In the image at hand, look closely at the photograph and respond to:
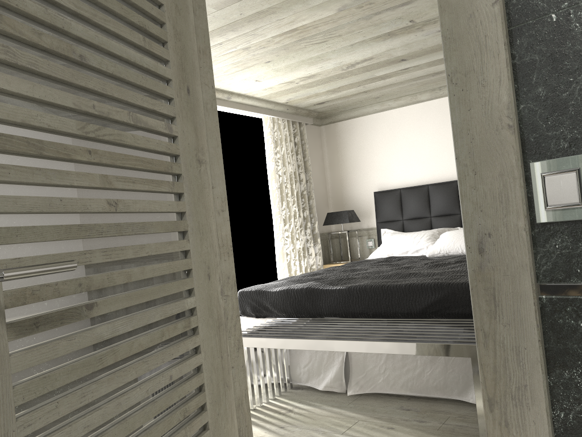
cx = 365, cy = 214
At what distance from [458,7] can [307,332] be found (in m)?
2.62

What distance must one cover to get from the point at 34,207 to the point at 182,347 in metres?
0.69

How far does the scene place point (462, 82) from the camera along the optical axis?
44.4 inches

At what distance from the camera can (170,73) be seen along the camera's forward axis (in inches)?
67.4

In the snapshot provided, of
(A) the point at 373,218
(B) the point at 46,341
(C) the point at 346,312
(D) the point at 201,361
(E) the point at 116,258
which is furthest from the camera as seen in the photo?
(A) the point at 373,218

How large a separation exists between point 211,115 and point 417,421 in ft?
7.11

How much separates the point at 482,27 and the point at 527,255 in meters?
0.50

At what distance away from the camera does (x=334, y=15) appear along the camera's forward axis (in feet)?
12.1

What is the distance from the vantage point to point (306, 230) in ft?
21.5

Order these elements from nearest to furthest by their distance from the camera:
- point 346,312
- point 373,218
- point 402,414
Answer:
point 402,414 < point 346,312 < point 373,218

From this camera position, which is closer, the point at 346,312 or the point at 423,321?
the point at 423,321

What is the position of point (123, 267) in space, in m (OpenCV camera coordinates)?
(-0.68, 0.15, 1.40)

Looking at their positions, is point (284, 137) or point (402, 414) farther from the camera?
point (284, 137)

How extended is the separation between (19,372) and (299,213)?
5.43 metres

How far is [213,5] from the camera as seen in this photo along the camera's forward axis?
3324 millimetres

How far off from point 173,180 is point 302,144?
503cm

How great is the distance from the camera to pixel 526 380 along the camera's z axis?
1074mm

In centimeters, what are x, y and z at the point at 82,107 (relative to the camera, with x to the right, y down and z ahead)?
(-73, -28, 128)

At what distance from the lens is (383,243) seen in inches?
242

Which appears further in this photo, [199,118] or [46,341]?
[199,118]

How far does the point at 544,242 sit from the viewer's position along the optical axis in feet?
3.43

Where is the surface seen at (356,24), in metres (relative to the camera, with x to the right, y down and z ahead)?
(-0.07, -1.49, 3.89)

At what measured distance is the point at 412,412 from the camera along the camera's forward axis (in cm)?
319
